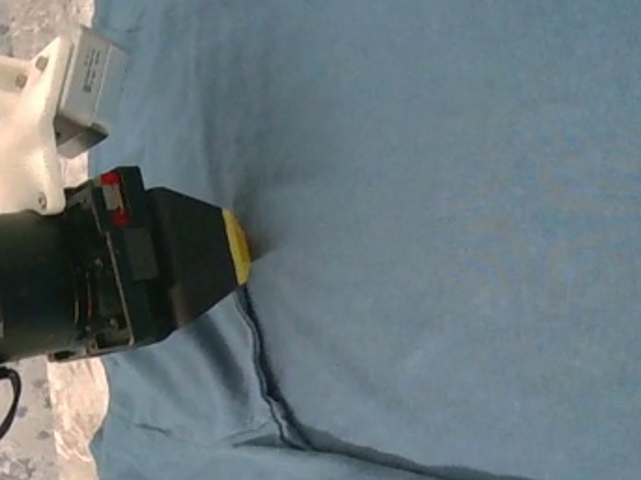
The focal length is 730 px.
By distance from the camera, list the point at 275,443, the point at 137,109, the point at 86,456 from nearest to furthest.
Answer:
the point at 275,443 < the point at 137,109 < the point at 86,456

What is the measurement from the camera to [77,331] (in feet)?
0.939

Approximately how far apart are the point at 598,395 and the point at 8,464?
65.6 centimetres

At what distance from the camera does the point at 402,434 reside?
28.1cm

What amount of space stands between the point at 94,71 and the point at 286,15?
8.5cm

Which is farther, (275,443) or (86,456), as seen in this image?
(86,456)

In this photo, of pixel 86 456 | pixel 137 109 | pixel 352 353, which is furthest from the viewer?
pixel 86 456

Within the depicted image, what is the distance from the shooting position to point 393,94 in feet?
0.909

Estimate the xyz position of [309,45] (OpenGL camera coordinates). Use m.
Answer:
(-0.004, 0.081, -0.318)

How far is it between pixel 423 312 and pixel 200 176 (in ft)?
0.595

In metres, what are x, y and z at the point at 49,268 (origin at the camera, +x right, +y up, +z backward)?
(-0.101, -0.011, -0.277)

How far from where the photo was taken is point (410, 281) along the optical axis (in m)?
0.273

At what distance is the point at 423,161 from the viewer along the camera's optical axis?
0.265 metres

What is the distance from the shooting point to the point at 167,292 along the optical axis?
0.968ft

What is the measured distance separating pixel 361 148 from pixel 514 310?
96 mm

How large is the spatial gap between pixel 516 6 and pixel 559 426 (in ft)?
0.430

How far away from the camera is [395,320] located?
28.1 centimetres

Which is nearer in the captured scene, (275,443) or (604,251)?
(604,251)

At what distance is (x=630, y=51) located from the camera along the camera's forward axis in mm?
199

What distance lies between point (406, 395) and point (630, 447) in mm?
96

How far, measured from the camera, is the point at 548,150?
22.1cm

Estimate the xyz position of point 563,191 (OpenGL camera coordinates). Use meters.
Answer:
(0.073, 0.014, -0.217)
